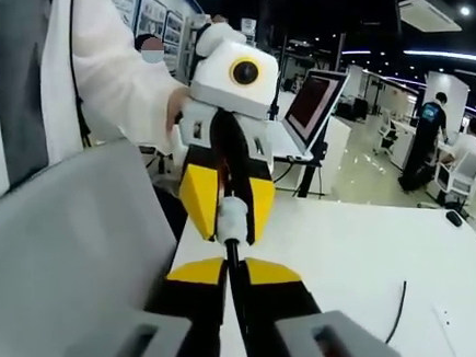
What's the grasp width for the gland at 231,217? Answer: 1.7cm
